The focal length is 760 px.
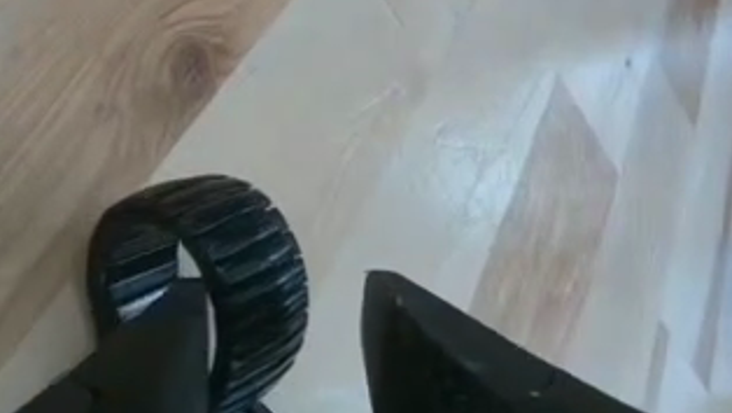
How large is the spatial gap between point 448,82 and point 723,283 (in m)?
0.192

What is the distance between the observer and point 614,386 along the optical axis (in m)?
0.251

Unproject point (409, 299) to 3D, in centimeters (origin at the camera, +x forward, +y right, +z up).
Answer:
(9.7, 0.5, -1.2)

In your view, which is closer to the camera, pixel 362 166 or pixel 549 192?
pixel 362 166

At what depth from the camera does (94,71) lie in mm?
125

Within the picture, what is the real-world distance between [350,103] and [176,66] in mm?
50

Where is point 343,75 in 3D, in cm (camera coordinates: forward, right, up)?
(17.7, -0.6, 3.0)

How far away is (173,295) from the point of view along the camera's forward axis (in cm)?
9.4

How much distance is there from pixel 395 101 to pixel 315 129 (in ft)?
0.101

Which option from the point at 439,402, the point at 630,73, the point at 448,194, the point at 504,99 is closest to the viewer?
the point at 439,402

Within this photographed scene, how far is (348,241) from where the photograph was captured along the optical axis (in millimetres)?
168

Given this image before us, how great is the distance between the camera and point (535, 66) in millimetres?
250

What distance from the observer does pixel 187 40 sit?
0.465ft

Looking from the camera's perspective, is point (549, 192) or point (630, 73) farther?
point (630, 73)

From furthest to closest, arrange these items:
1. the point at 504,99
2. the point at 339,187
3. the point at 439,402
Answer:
the point at 504,99, the point at 339,187, the point at 439,402

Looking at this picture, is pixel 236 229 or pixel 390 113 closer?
pixel 236 229

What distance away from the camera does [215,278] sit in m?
0.106

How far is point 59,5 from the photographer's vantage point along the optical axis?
12.1cm

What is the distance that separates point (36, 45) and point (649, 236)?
0.235 metres

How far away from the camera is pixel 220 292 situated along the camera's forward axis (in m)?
0.106

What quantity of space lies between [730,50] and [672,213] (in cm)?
14.1

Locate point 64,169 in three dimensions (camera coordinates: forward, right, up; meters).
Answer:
(0.117, -0.049, 0.006)

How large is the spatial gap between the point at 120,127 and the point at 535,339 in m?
0.138
